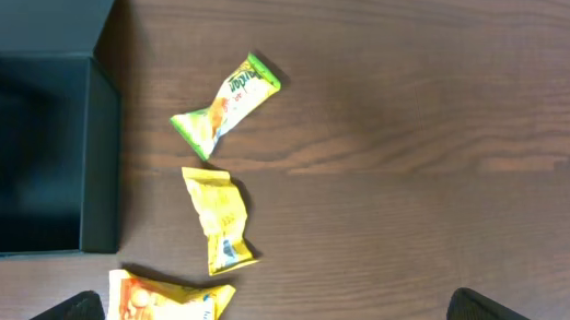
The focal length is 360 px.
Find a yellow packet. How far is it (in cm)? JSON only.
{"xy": [216, 196], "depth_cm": 35.6}
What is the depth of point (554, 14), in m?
0.466
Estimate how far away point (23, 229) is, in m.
0.362
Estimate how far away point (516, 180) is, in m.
0.417
